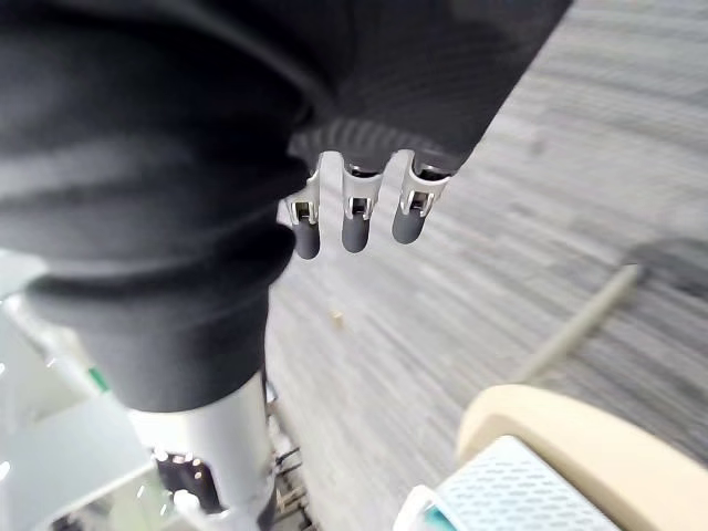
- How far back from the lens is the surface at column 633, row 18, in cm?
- The surface at column 633, row 18 sits about 47.5 cm away.
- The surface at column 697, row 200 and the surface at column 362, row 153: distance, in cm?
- Approximately 68.4 cm.
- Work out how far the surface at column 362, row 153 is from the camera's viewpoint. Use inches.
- I'd estimate 3.1 in.
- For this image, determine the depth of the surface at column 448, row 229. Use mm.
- I'd say 934 mm.
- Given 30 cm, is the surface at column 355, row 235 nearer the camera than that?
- yes
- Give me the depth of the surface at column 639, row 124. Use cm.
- I'd estimate 52.1 cm.
